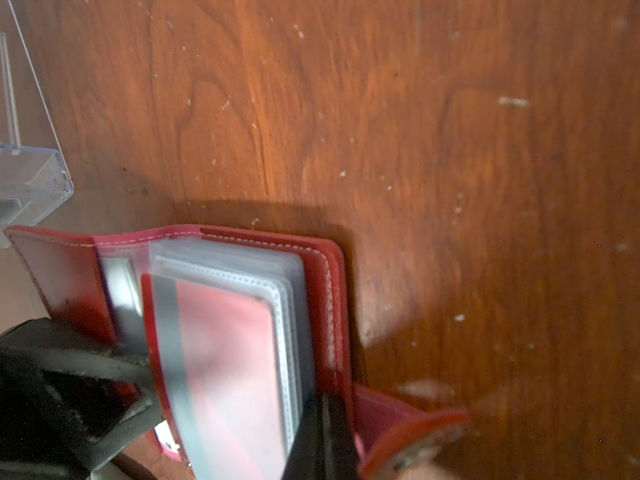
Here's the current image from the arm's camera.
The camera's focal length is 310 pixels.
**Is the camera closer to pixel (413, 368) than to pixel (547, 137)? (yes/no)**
No.

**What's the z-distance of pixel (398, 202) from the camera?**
0.074 m.

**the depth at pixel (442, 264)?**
0.071 m.

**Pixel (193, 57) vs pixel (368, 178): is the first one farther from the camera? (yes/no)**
Yes.

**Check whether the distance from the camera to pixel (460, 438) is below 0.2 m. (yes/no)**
Yes.

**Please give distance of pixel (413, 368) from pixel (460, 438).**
0.019 m.

